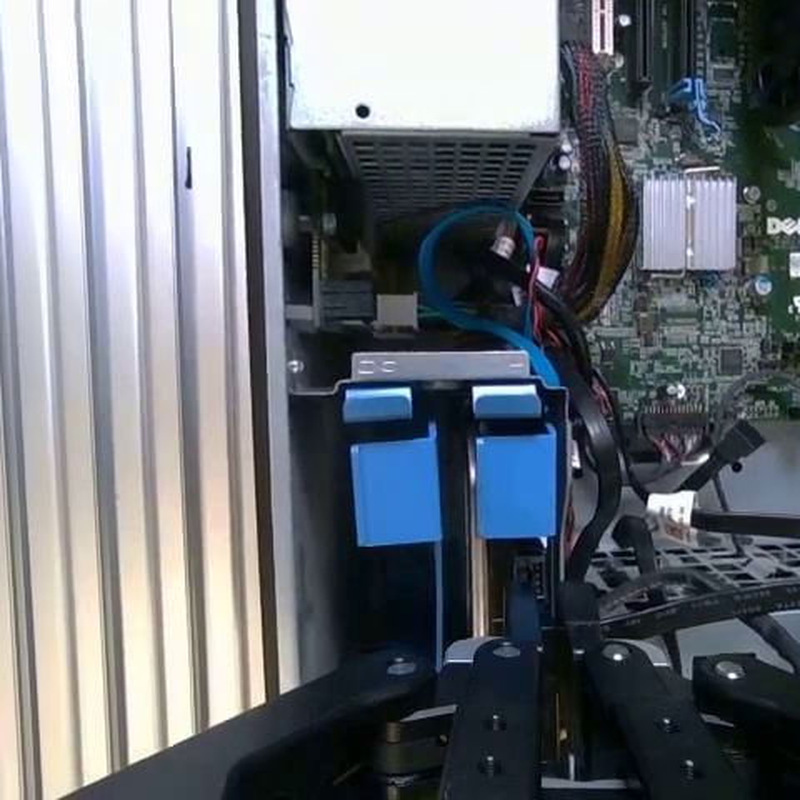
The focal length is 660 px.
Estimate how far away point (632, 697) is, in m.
0.098
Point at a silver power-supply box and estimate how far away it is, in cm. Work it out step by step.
Position in the image: (435, 92)
Opposite edges: (289, 109), (559, 109)
Size in pixels = 559 - 289 = 270 px
True size ≈ 6.2 cm
Depth = focal length · true size / size in pixels = 660 · 6.2 / 270 = 15.2 cm
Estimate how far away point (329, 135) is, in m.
0.152
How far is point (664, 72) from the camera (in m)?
0.298
